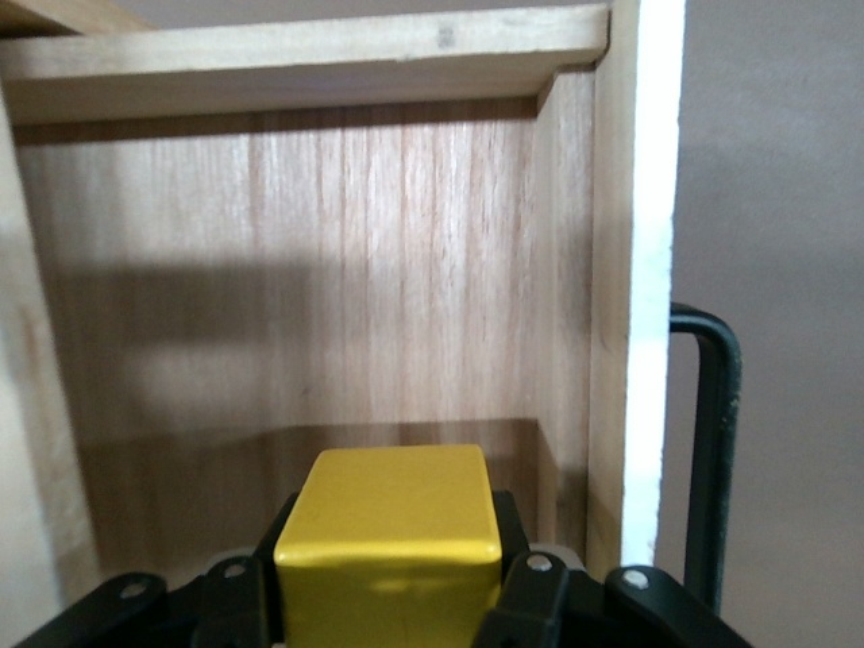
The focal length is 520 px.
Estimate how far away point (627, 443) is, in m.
0.110
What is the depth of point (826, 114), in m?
0.271
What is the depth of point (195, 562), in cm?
16.2
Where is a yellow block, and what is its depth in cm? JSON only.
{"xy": [388, 552], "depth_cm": 10.2}
